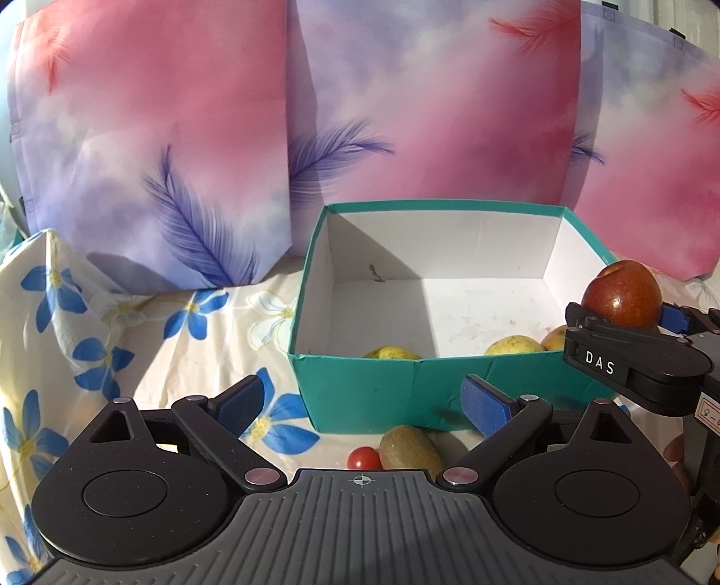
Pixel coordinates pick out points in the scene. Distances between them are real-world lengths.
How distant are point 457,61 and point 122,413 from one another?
412mm

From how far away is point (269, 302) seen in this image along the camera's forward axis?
397mm

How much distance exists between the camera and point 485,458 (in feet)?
0.214

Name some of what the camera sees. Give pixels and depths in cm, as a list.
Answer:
- small glossy cherry tomato [363, 458]: 23.2 cm
- flowered cloth [90, 315]: 29.8 cm
- fuzzy brownish-green kiwi [410, 448]: 22.1 cm

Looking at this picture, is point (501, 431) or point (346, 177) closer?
point (501, 431)

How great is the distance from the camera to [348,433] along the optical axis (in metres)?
0.267

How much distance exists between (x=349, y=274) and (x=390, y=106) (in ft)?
0.681

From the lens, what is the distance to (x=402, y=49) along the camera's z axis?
29.6 centimetres

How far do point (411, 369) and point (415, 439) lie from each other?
0.066 metres

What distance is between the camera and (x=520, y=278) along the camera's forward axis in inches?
15.93

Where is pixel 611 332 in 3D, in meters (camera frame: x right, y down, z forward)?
(0.132, 0.019, 0.140)

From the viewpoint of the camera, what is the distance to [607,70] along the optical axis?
307 mm

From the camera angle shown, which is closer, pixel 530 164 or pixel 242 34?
pixel 242 34

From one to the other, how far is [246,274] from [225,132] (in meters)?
0.181

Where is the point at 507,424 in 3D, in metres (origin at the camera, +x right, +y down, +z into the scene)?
(0.041, 0.035, 0.082)

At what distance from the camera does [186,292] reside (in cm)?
41.9

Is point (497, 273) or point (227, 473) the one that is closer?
point (227, 473)

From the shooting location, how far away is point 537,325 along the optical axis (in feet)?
1.131
